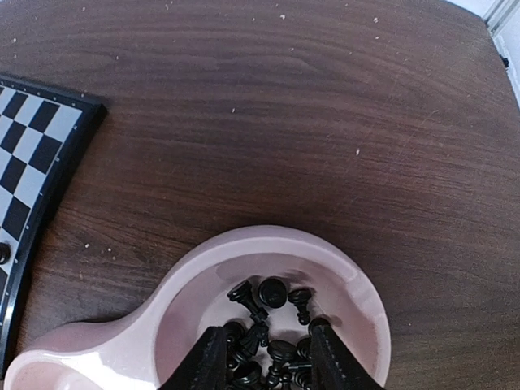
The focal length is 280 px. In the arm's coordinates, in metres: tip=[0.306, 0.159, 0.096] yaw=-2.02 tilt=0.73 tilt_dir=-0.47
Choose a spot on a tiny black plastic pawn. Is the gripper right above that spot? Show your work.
Tiny black plastic pawn: pixel (298, 296)
Where the gripper would land: (266, 315)
Offset right in the image ~ 0.021 m
Offset up in the image ~ 0.012 m
Image right, in the arm's axes = (cos(yaw), sin(yaw)) = (cos(-2.02), sin(-2.02)) = (-0.434, -0.901)
Image up, in the arm's axes = (-sin(yaw), cos(yaw)) = (0.901, -0.434)
Move = offset right * image right + offset up * image up = 0.021 * (-0.434, -0.901) + 0.012 * (0.901, -0.434) = (0.002, -0.024) m
Goal = tip + move = (0.306, 0.159) + (0.002, -0.024) = (0.308, 0.135) m
Distance to move = sqrt(0.002**2 + (-0.024)**2) = 0.024 m
Lined up (within 0.02 m)? 0.024 >= 0.02, so no
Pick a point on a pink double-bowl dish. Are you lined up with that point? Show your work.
Pink double-bowl dish: pixel (134, 351)
Where the gripper would land: (266, 315)
Offset right in the image ~ -0.072 m
Offset up in the image ~ -0.019 m
Image right, in the arm's axes = (cos(yaw), sin(yaw)) = (cos(-2.02), sin(-2.02)) = (-0.434, -0.901)
Image up, in the arm's axes = (-sin(yaw), cos(yaw)) = (0.901, -0.434)
Move = offset right * image right + offset up * image up = -0.072 * (-0.434, -0.901) + (-0.019) * (0.901, -0.434) = (0.014, 0.073) m
Goal = tip + move = (0.306, 0.159) + (0.014, 0.073) = (0.320, 0.232) m
Distance to move = sqrt(0.014**2 + 0.073**2) = 0.074 m
Lined up (within 0.02 m)? 0.074 >= 0.02, so no
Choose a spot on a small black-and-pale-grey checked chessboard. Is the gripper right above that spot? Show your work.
Small black-and-pale-grey checked chessboard: pixel (47, 123)
Where the gripper would land: (266, 315)
Offset right in the image ~ -0.201 m
Offset up in the image ~ 0.150 m
Image right, in the arm's axes = (cos(yaw), sin(yaw)) = (cos(-2.02), sin(-2.02)) = (-0.434, -0.901)
Image up, in the arm's axes = (-sin(yaw), cos(yaw)) = (0.901, -0.434)
Move = offset right * image right + offset up * image up = -0.201 * (-0.434, -0.901) + 0.150 * (0.901, -0.434) = (0.222, 0.116) m
Goal = tip + move = (0.306, 0.159) + (0.222, 0.116) = (0.528, 0.275) m
Distance to move = sqrt(0.222**2 + 0.116**2) = 0.250 m
Lined up (within 0.02 m)? 0.250 >= 0.02, so no
